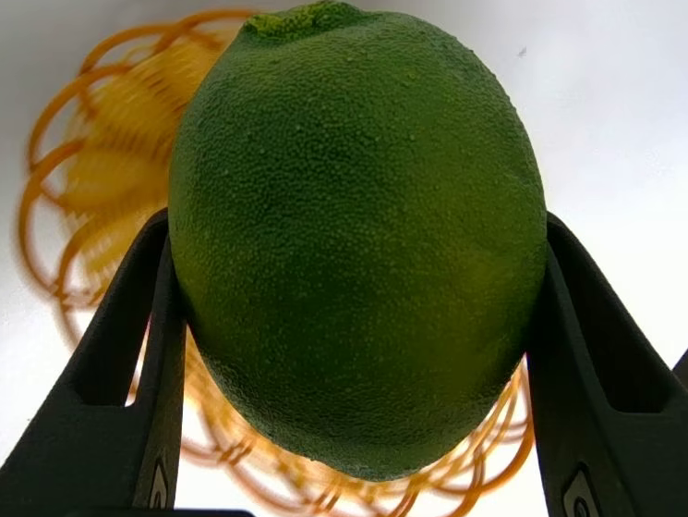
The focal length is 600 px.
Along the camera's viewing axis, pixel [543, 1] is 22.8 cm out.
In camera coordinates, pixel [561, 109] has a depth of 24.4 cm.
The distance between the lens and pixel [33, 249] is 20.3 cm.
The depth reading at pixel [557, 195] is 25.5 cm.
